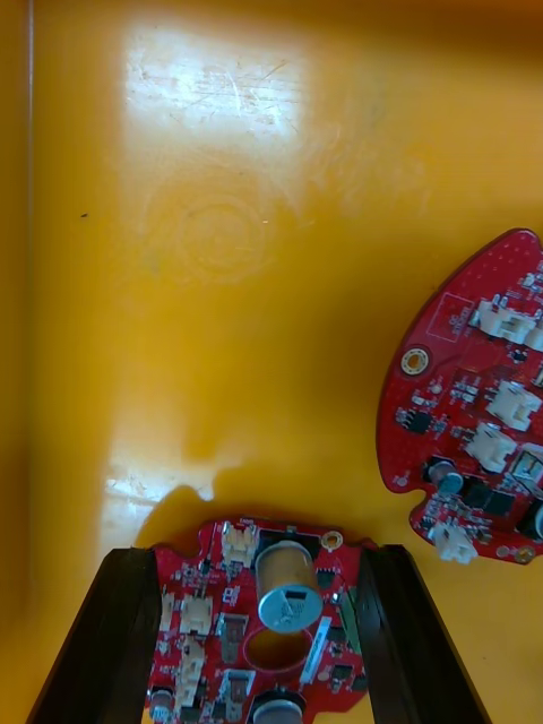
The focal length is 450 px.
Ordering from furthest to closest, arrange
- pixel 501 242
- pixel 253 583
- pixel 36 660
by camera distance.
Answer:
1. pixel 36 660
2. pixel 253 583
3. pixel 501 242

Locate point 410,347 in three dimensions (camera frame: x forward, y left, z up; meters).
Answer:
(0.095, -0.032, 0.001)

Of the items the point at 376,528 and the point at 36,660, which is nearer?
the point at 376,528

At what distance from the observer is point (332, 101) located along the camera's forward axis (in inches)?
3.80

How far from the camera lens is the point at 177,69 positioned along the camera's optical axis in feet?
0.318

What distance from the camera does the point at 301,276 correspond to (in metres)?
0.108

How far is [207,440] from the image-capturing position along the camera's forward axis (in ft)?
0.404

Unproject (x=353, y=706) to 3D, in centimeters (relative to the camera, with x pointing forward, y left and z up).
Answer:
(14.6, -3.1, -11.8)

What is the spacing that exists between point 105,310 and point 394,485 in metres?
0.085

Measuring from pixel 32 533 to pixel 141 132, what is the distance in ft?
0.399

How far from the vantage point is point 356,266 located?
10.6 centimetres

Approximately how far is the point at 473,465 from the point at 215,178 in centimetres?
9.2

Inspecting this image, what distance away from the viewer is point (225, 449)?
124 mm

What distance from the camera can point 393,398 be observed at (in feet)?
0.326

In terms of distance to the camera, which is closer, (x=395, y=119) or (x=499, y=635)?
(x=395, y=119)

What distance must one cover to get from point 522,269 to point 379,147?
40mm

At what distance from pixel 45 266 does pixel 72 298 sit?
0.010 m

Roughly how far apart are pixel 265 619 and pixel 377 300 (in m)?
0.082

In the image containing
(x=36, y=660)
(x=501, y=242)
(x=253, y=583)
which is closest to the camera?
(x=501, y=242)

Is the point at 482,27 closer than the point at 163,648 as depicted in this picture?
Yes

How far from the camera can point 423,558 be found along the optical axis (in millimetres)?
129

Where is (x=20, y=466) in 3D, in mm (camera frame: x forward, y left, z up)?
(128, 69, -33)

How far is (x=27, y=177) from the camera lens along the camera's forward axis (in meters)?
0.106
